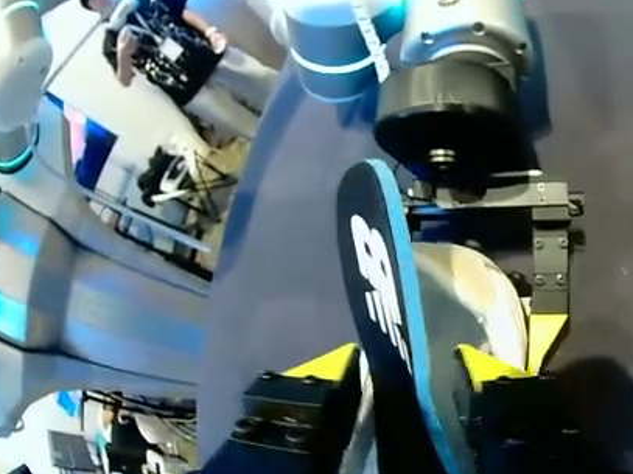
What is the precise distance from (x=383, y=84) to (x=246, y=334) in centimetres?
32.1

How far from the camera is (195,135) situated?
2877 millimetres

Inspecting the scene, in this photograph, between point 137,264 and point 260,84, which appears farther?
point 260,84

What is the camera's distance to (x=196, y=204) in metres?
2.453

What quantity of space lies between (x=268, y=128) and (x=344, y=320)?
0.384 meters

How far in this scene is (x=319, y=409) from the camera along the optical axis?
0.081 metres

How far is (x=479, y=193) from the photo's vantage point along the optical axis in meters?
0.159

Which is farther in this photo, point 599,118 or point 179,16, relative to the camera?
point 179,16

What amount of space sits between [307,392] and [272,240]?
1.044 feet

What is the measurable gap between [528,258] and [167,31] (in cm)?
175.8

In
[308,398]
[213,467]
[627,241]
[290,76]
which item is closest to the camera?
[213,467]

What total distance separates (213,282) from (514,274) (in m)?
0.405

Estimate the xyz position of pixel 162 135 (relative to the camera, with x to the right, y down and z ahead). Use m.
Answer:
(-1.388, -0.826, 2.536)

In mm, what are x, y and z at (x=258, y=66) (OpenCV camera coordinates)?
(-349, -868, 1534)

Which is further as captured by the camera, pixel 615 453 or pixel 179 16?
pixel 179 16

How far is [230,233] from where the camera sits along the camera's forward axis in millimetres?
484

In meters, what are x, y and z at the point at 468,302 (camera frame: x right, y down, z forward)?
(0.058, 0.026, 0.116)

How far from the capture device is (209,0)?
61.76 inches

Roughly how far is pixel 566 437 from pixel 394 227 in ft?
0.252

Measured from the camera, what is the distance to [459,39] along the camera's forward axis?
0.161m

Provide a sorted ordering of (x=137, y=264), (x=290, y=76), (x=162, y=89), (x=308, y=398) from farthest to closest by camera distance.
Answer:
(x=162, y=89) → (x=137, y=264) → (x=290, y=76) → (x=308, y=398)

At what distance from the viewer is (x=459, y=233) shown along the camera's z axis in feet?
0.764

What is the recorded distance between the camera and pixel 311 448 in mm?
69
